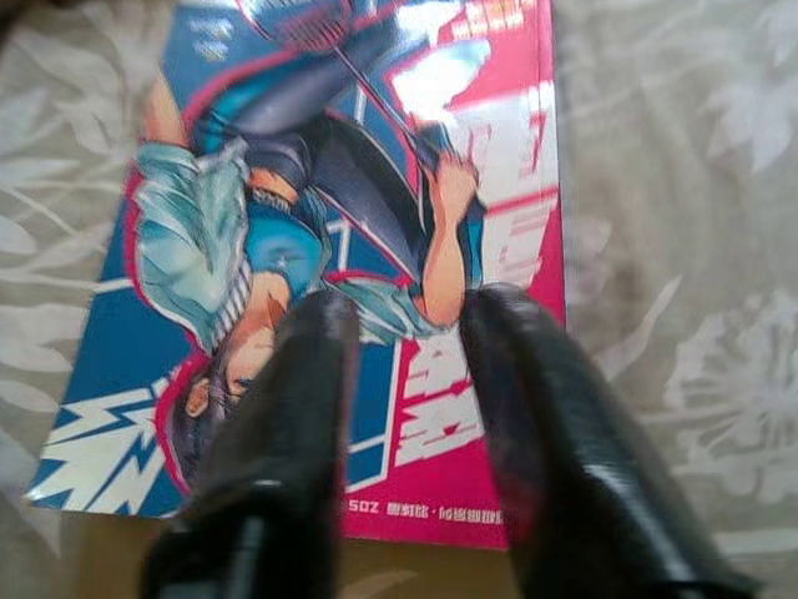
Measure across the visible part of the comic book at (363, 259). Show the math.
Physical size: about 14.5 cm
Opposite edges: (114, 237), (561, 278)
Size in the image = sqrt((561 - 114)^2 + (278 - 237)^2) = 449 px
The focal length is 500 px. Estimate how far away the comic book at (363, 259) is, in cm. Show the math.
Depth = focal length * physical size / size in the image = 500 * 14.5 / 449 = 16.1 cm
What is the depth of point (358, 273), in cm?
16.1
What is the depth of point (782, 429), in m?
0.147
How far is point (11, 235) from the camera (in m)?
0.182
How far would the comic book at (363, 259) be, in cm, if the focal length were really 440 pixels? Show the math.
Depth = focal length * physical size / size in the image = 440 * 14.5 / 449 = 14.2 cm
